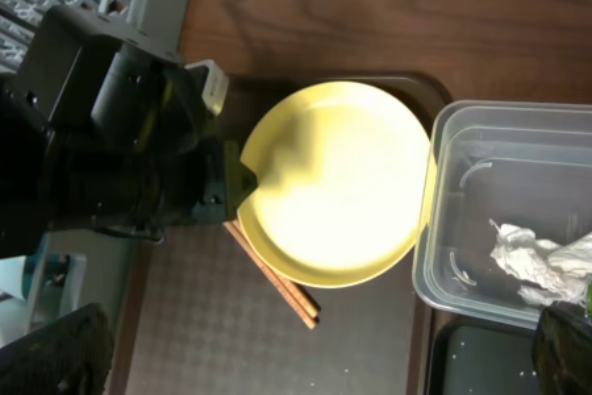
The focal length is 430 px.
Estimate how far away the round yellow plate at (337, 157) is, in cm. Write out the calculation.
Physical size ≈ 18.9 cm
Opposite edges: (311, 285), (350, 82)
Size in pixels = √((350 − 311)² + (285 − 82)²) = 207 px
Depth = focal length × physical size / size in pixels = 430 × 18.9 / 207 = 39.3 cm
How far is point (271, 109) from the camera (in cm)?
41.6
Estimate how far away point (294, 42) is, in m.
0.443
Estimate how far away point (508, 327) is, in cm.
33.0
